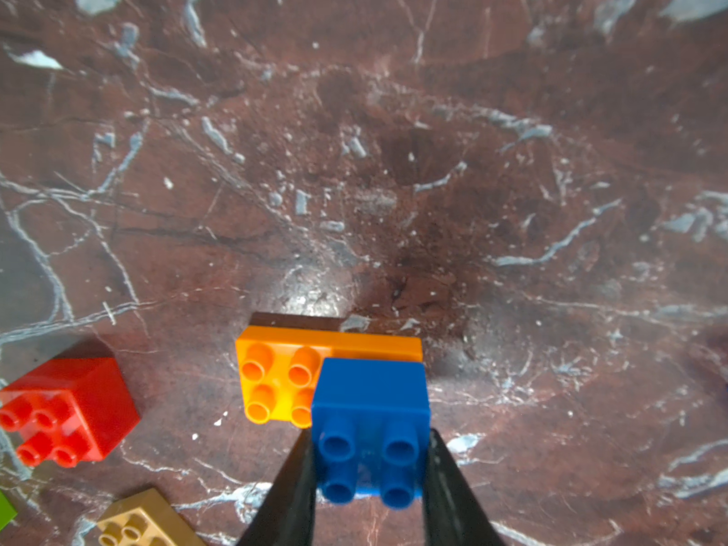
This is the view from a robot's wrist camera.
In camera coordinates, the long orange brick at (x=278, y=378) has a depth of 4.3 in.
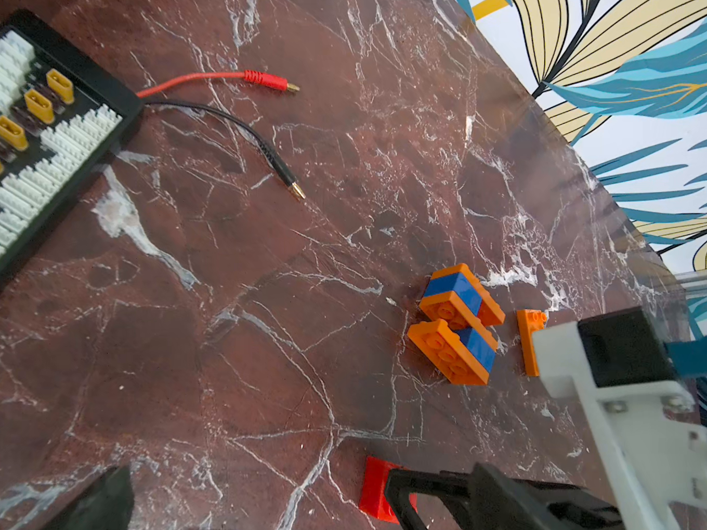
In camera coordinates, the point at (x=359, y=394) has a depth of 9.8 in.
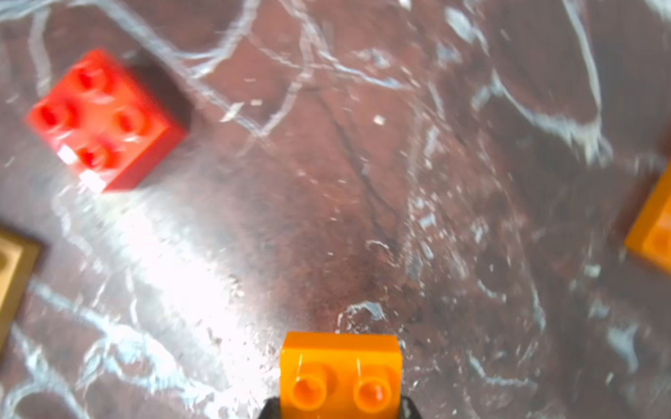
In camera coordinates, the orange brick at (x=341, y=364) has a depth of 3.3 in.
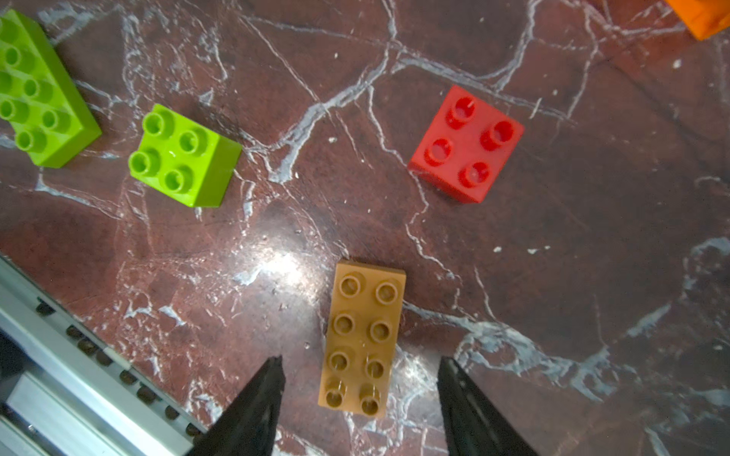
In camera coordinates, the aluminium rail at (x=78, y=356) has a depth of 5.6 in.
